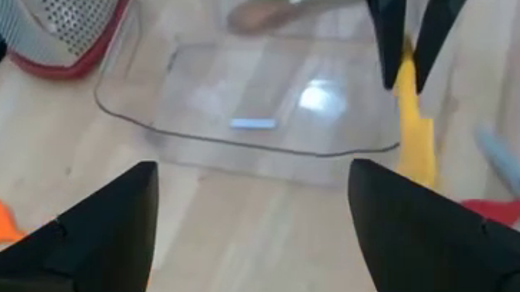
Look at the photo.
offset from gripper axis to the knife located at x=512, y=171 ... 25.2 centimeters to the right / 14.3 centimeters down.
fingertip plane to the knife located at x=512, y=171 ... 25.7 centimeters.
